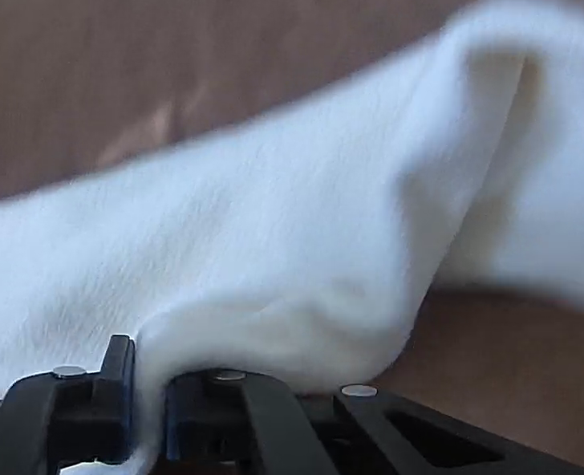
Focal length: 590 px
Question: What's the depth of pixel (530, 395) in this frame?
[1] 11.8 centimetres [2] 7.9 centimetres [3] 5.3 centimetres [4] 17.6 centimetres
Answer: [4] 17.6 centimetres

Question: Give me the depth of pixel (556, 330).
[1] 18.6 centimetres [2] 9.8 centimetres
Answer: [1] 18.6 centimetres

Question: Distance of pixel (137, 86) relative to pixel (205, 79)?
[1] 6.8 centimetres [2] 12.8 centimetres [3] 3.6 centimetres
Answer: [3] 3.6 centimetres

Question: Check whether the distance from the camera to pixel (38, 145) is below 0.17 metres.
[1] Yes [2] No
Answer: [2] No

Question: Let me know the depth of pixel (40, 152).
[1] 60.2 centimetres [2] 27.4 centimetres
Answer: [2] 27.4 centimetres

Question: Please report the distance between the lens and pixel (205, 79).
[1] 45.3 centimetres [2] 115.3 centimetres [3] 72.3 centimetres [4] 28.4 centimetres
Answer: [4] 28.4 centimetres

